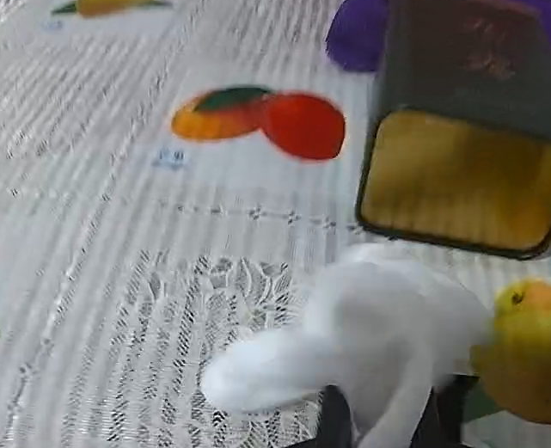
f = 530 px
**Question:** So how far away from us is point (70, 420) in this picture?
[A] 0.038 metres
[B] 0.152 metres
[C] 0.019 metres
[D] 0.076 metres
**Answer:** [B]

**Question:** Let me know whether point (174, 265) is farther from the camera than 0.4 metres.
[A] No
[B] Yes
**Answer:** [A]

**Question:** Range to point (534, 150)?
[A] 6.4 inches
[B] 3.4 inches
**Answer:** [A]

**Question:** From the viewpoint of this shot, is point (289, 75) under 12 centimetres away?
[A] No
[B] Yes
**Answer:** [A]

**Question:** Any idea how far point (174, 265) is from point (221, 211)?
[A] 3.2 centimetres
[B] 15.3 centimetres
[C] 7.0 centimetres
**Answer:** [A]

